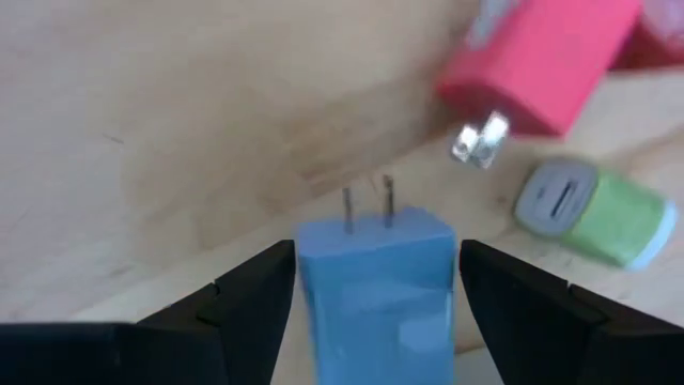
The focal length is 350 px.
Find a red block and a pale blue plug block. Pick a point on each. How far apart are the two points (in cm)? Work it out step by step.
Red block: pixel (545, 59), depth ~ 8.1 cm
Pale blue plug block: pixel (376, 280), depth ~ 9.1 cm
Difference across the image ~ 6.7 cm
Depth difference = 9.1 - 8.1 = 1.0 cm
Total distance = sqrt(difference across the image**2 + depth difference**2) = sqrt(6.7**2 + 1.0**2) = 6.8 cm
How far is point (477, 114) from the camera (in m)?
0.107
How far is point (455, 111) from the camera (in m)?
0.114
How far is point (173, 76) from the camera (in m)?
0.098
